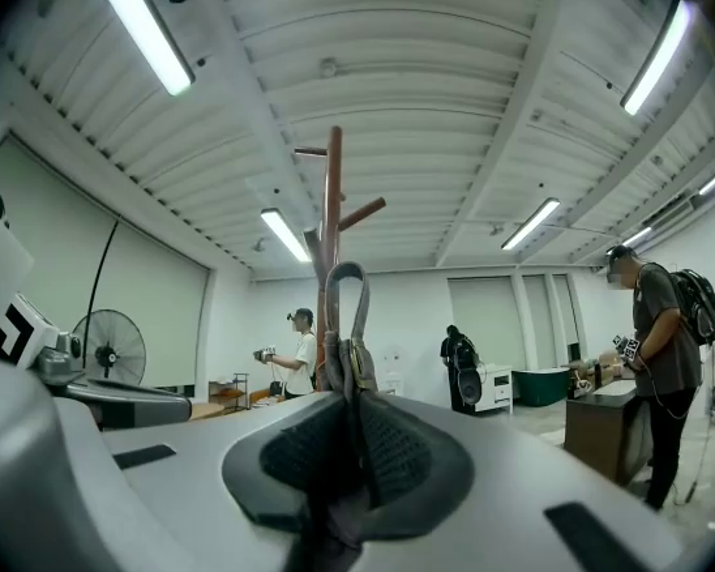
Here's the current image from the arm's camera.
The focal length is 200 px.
<question>Which has the lower depth value, pixel (380,374) or pixel (208,220)?</question>
<answer>Pixel (380,374) and pixel (208,220) differ in depth, and the closer of them is pixel (208,220).</answer>
<question>Is pixel (395,367) more in the foreground than pixel (382,139)? Answer yes or no.</question>
<answer>no</answer>
<question>what's the real distance pixel (480,135) to pixel (208,220)
(Unit: m) A rough figure will do.</question>
<answer>The straight-line distance between pixel (480,135) and pixel (208,220) is 4.2 metres.</answer>
<question>Pixel (487,255) vs pixel (217,368): how much deeper into the scene is the first, in m? A rough figure will do.</question>
<answer>The difference in camera distance, pixel (487,255) minus pixel (217,368), is 0.8 metres.</answer>
<question>Depth to pixel (480,135), please. (Unit: m) A rough figure will do.</question>
<answer>Relative to the camera, pixel (480,135) sits at a depth of 1.7 metres.</answer>
<question>Kindly provide the distance between pixel (487,255) and pixel (217,368). (Unit: m) A rough figure will do.</question>
<answer>Taking depth into account, pixel (487,255) and pixel (217,368) are 6.7 metres apart.</answer>
